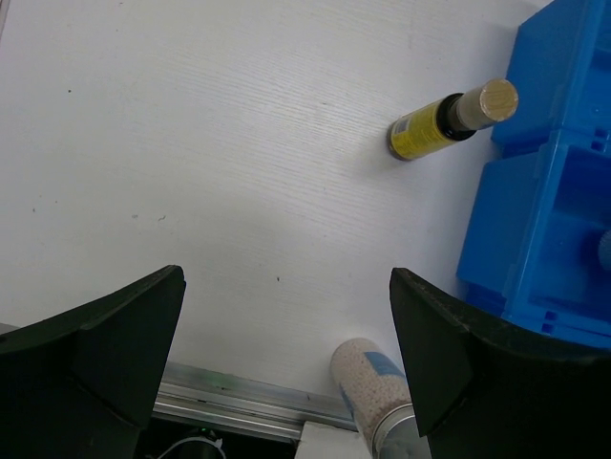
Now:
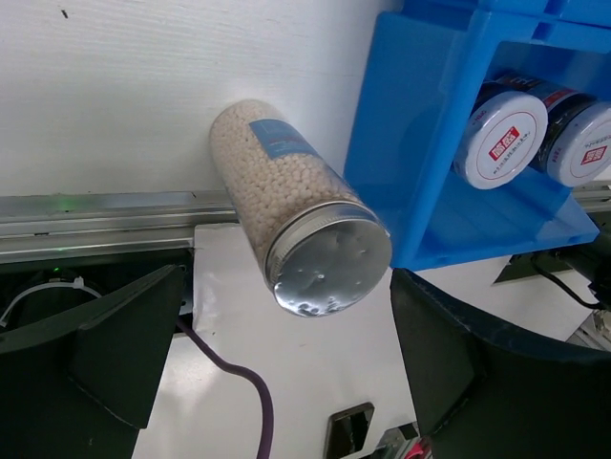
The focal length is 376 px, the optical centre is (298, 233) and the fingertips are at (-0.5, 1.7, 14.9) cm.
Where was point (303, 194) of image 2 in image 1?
[400, 397]
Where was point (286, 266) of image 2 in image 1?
[387, 441]
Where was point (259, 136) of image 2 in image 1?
[371, 361]
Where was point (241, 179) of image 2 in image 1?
[358, 385]
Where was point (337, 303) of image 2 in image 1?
out of view
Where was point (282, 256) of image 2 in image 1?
[384, 433]
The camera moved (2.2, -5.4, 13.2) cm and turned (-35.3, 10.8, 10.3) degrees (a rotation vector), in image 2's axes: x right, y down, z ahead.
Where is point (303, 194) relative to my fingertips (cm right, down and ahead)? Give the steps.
In image 1: (400, 397)
Lens distortion: small
Corrected for the turn = (400, 397) rotated by (35.3, -10.8, -10.3) degrees = (327, 141)
Parallax in y = 141 - 194 = -53 px
Pixels from centre = 141 - 233 = -92 px
Depth = (focal length × move down - pixels from centre × move ahead) / parallax = (376 × (-5.4) - (-92) × 13.2) / (-53) = (-2030.4 - (-1214.4)) / (-53) = -816 / (-53) = 15.4 cm
Right of the camera = (x - centre x) × depth / focal length = (303 - 298) × 15.4 / 376 = 0.2 cm
Down from the camera = (y - centre y) × depth / focal length = (194 - 233) × 15.4 / 376 = -1.6 cm
Offset = (right, down, depth) - fingertips = (0.2, -1.6, 15.4) - (-0.5, 1.7, 14.9) = (0.7, -3.3, 0.5) cm
Between the fingers? no
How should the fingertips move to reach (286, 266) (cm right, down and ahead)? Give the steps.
In image 1: (387, 441)
Lens distortion: small
Corrected for the turn = (387, 441) rotated by (35.3, -10.8, -10.3) degrees = (318, 180)
Parallax in y = 180 - 266 = -86 px
Pixels from centre = 180 - 233 = -53 px
Depth = (focal length × move down - pixels from centre × move ahead) / parallax = (376 × (-5.4) - (-53) × 13.2) / (-86) = (-2030.4 - (-699.6)) / (-86) = -1330.8 / (-86) = 15.5 cm
Right of the camera = (x - centre x) × depth / focal length = (286 - 298) × 15.5 / 376 = -0.5 cm
Down from the camera = (y - centre y) × depth / focal length = (266 - 233) × 15.5 / 376 = 1.4 cm
Offset = (right, down, depth) - fingertips = (-0.5, 1.4, 15.5) - (-0.5, 1.7, 14.9) = (0.0, -0.3, 0.6) cm
Between the fingers? maybe
